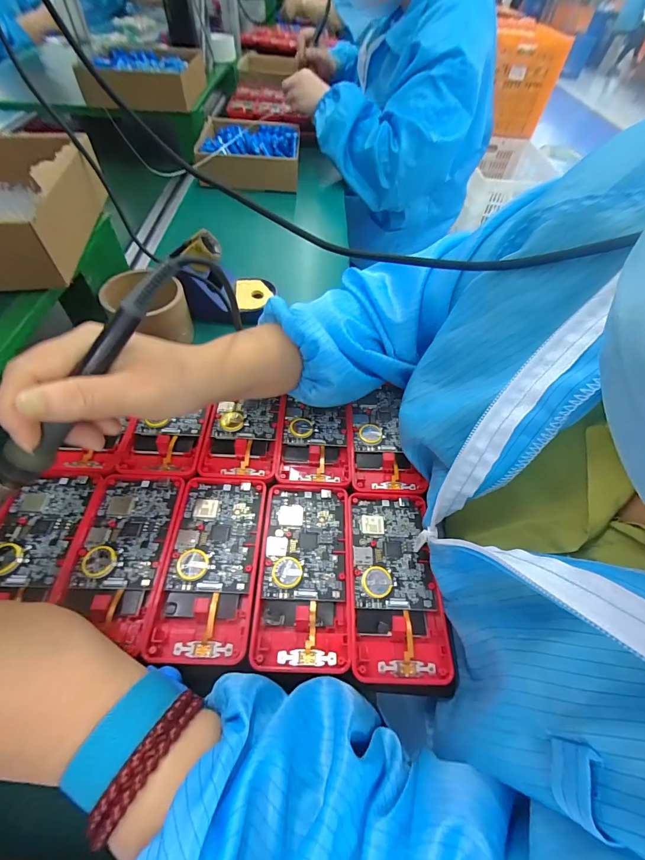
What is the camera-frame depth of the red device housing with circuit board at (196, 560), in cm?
24.6
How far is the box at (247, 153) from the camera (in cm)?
74.9
